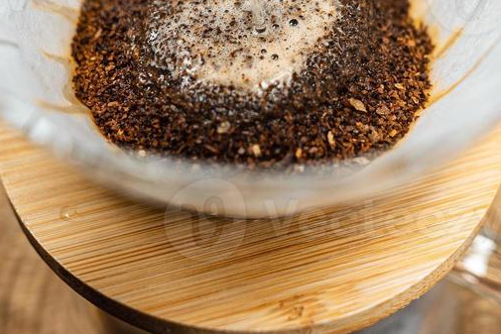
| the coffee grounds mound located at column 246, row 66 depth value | 25.0 centimeters. |
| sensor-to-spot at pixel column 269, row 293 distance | 24.6 centimeters. |
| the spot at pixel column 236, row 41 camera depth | 25.4 centimeters. |
